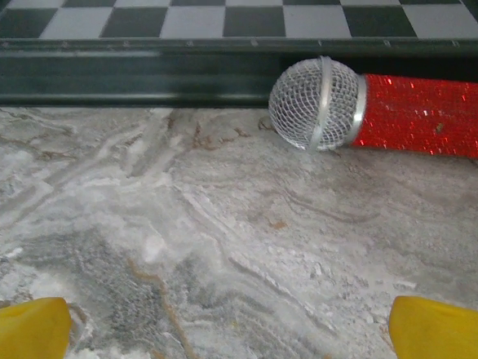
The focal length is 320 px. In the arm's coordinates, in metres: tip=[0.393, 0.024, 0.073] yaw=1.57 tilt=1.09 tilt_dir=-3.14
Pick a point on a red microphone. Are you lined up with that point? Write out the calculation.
Red microphone: at (415, 114)
Where the gripper would land if lowered vertically: (230, 354)
Offset right in the picture ~ 0.097 m
Offset up in the picture ~ 0.105 m
Picture right, in the arm's axes = (cos(yaw), sin(yaw)) = (cos(1.57), sin(1.57)) = (0.001, 1.000)
Picture up, in the arm's axes = (-sin(yaw), cos(yaw)) = (-1.000, 0.001)
Move = offset right * picture right + offset up * picture up = 0.097 * (0.001, 1.000) + 0.105 * (-1.000, 0.001) = (-0.105, 0.097) m
New position = tip + move = (0.393, 0.024) + (-0.105, 0.097) = (0.288, 0.121) m
Distance to move = sqrt((-0.105)**2 + 0.097**2) = 0.143 m
Lined up (within 0.02 m)? 0.143 >= 0.02, so no
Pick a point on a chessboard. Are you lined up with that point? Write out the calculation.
Chessboard: at (203, 16)
Where the gripper would land if lowered vertically: (230, 354)
Offset right in the picture ~ -0.016 m
Offset up in the picture ~ 0.200 m
Picture right, in the arm's axes = (cos(yaw), sin(yaw)) = (cos(1.57), sin(1.57)) = (0.001, 1.000)
Picture up, in the arm's axes = (-sin(yaw), cos(yaw)) = (-1.000, 0.001)
Move = offset right * picture right + offset up * picture up = -0.016 * (0.001, 1.000) + 0.200 * (-1.000, 0.001) = (-0.200, -0.016) m
New position = tip + move = (0.393, 0.024) + (-0.200, -0.016) = (0.193, 0.008) m
Distance to move = sqrt((-0.200)**2 + (-0.016)**2) = 0.201 m
Lined up (within 0.02 m)? 0.201 >= 0.02, so no
